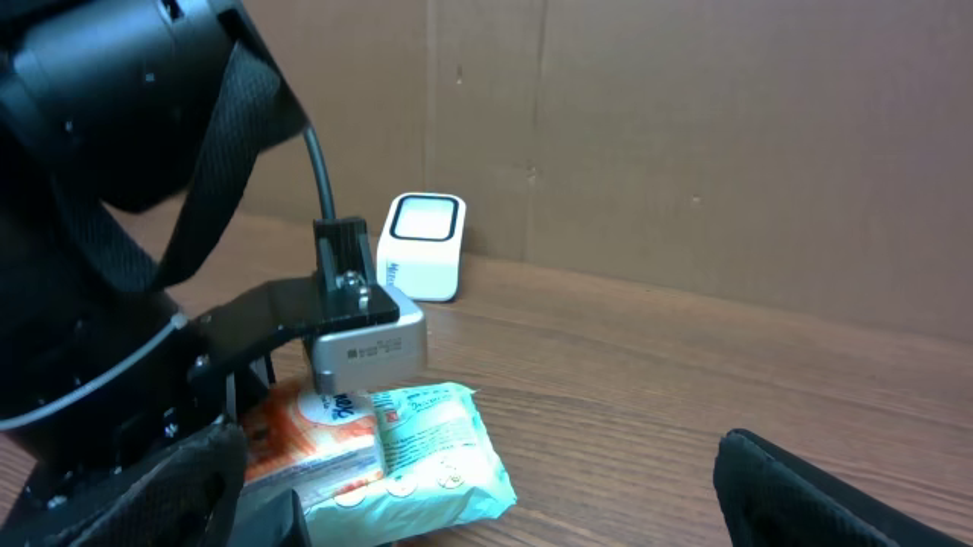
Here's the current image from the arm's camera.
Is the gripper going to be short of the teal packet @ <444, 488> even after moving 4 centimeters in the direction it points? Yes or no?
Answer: yes
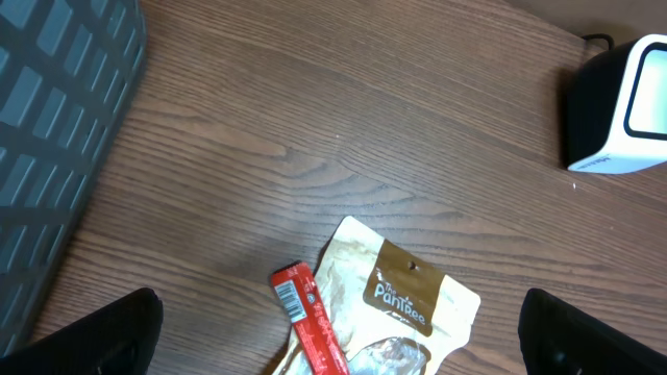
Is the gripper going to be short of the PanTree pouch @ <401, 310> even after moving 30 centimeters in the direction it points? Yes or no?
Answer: no
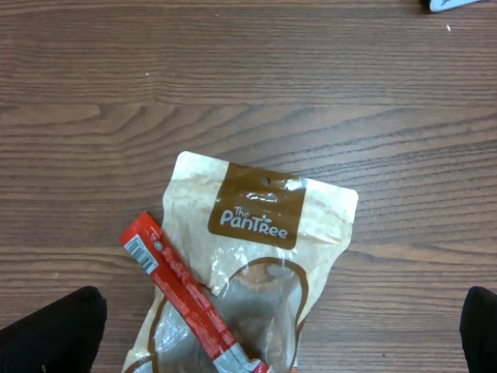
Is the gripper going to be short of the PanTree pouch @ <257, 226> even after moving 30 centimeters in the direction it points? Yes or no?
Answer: no
